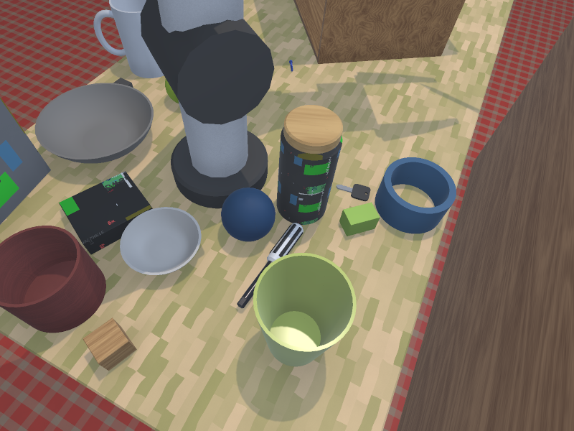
Out of the block at (109,344) and the key at (356,191), the one further from the camera is the key.
Straight-line distance, the key at (356,191) to point (193,190): 23 cm.
As the crow flies, the block at (109,344) to the bowl at (95,123) is 36 cm.
The distance of point (110,429) from point (139,388) is about 70 cm.
From the viewpoint of this photo, the bowl at (95,123) is 58 cm away.
Point (110,429) has a depth from the camera of 91 cm.
In this photo, of point (135,21) and point (139,388), the one closer to the camera is point (139,388).
